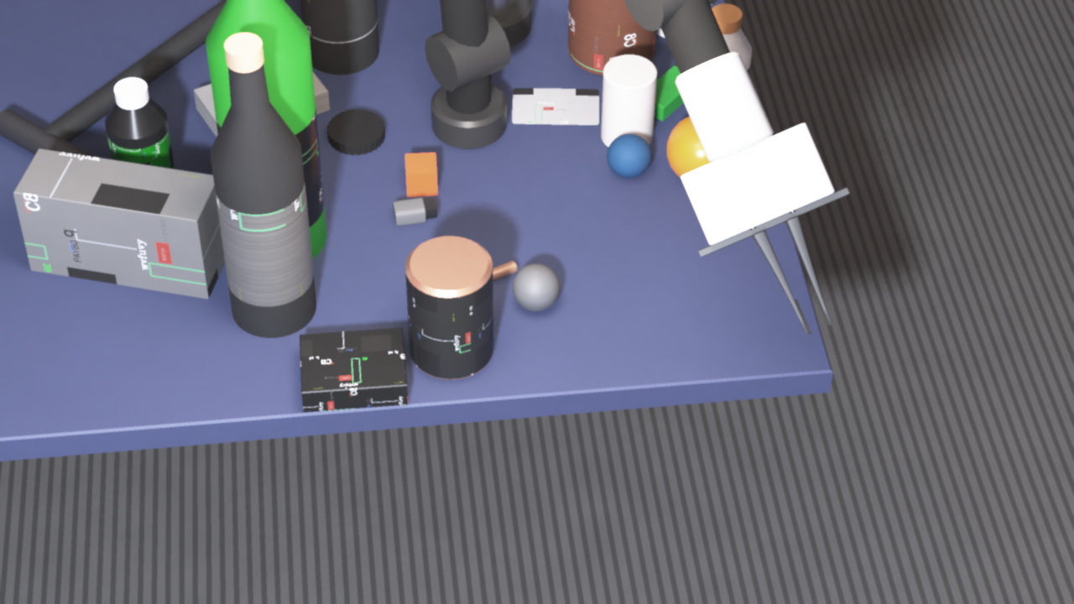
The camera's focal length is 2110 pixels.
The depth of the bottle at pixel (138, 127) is 1.93 m.
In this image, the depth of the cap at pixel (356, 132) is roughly 2.05 m.
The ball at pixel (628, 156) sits 1.99 m from the camera.
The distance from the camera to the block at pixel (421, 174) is 1.98 m.
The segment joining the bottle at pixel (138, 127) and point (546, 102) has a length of 0.41 m.
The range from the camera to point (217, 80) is 1.79 m.
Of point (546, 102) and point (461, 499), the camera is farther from point (461, 499).
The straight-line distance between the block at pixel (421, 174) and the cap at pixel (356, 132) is 0.11 m.
